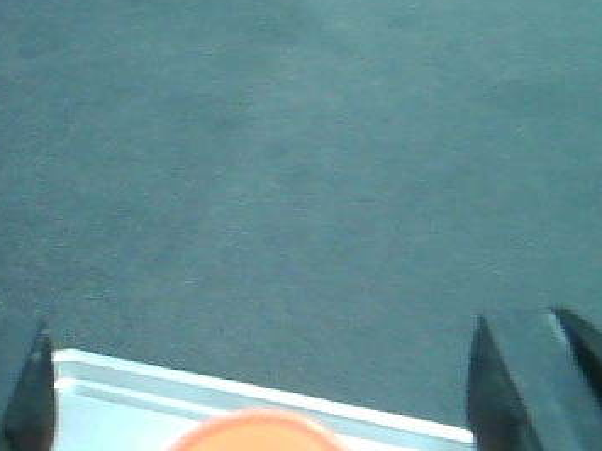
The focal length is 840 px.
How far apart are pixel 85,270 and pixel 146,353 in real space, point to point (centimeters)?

About 5.1 cm

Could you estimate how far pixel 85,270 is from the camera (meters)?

About 0.327 m

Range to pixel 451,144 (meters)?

About 0.381 m

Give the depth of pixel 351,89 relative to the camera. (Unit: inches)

About 16.5 in

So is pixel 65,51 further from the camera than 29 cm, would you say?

Yes

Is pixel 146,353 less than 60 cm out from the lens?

Yes

